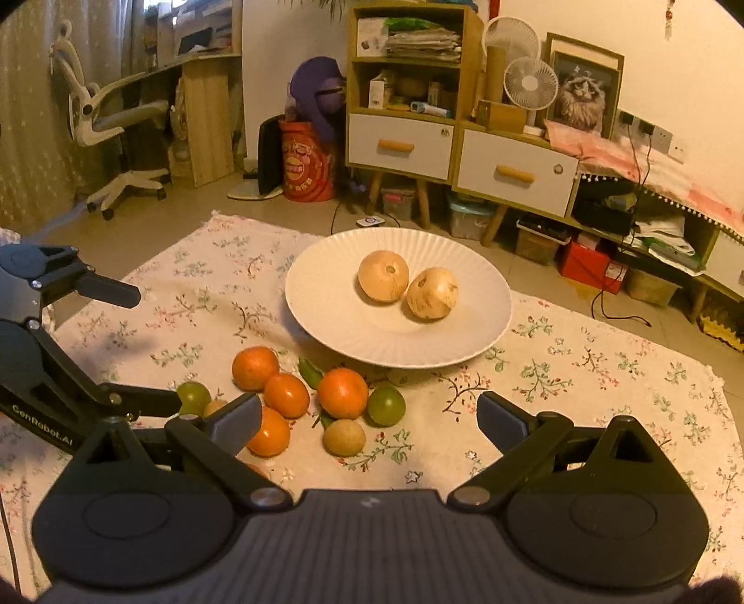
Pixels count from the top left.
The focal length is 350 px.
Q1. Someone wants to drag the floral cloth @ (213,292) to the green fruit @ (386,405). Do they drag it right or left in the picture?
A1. right

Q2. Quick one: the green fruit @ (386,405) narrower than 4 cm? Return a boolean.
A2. True

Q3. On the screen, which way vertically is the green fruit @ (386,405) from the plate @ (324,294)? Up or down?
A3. down

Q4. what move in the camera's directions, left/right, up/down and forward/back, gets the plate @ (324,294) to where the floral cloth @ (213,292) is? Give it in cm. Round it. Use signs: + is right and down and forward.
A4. [-12, +0, +1]

